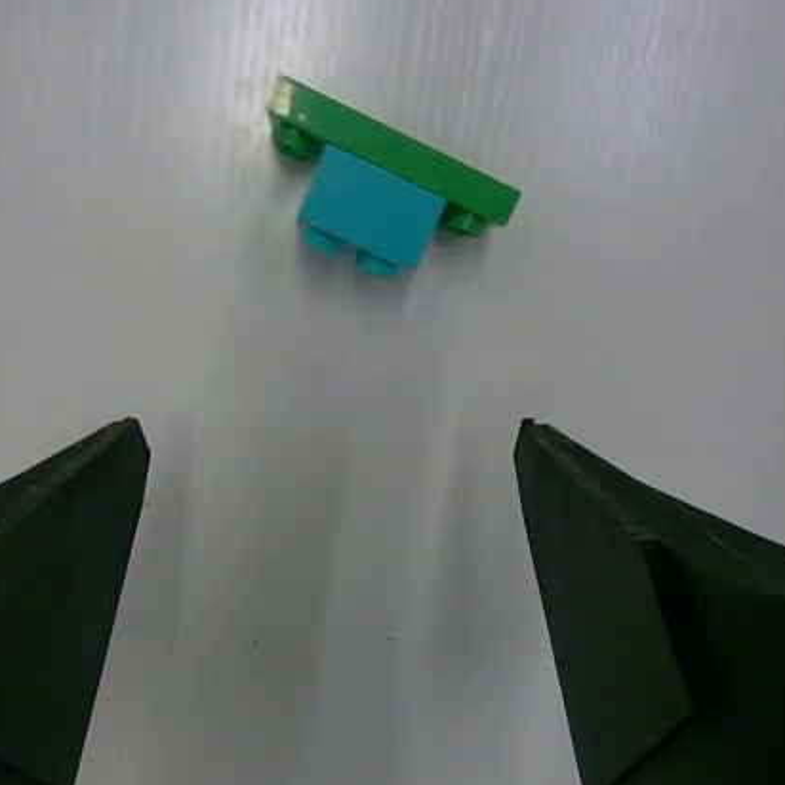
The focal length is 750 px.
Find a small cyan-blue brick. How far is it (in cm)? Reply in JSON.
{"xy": [359, 202], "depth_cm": 17.9}
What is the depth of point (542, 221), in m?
0.214
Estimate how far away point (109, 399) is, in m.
0.210
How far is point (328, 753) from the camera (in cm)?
23.2
